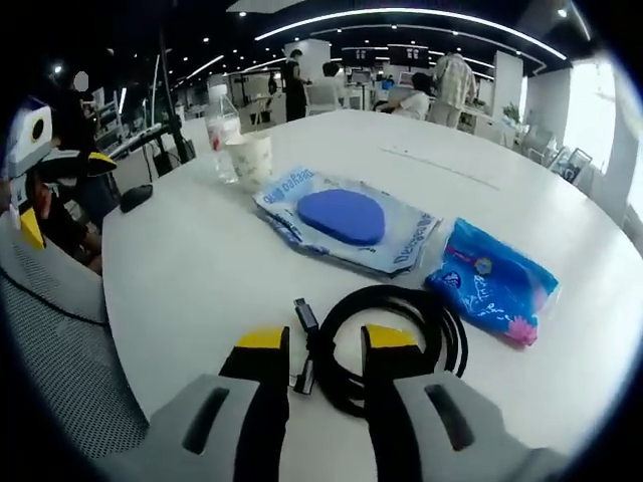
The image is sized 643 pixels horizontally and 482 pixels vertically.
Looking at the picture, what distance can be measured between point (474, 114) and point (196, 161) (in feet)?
9.961

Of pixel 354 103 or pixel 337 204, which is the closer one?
pixel 337 204

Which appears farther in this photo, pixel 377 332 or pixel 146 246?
pixel 146 246

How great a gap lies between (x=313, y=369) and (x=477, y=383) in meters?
0.124

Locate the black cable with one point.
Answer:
(432,326)

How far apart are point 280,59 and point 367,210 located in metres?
5.901

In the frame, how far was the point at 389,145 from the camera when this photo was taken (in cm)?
47.6

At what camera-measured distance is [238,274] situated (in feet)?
0.630

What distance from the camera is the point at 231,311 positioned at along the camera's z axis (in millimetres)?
161

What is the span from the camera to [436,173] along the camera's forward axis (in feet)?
1.153

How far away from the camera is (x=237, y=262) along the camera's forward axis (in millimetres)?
204

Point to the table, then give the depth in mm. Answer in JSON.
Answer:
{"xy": [181, 271], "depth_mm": 194}

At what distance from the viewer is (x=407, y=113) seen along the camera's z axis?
1.947m

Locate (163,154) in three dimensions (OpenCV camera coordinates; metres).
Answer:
(-1.299, -0.670, 1.246)

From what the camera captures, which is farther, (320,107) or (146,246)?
(320,107)

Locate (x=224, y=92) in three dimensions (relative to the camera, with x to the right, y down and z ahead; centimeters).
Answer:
(-16.4, -23.7, 26.0)

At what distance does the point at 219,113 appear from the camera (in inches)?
10.64

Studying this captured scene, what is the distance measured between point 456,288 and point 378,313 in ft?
0.236

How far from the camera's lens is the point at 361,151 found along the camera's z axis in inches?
17.29
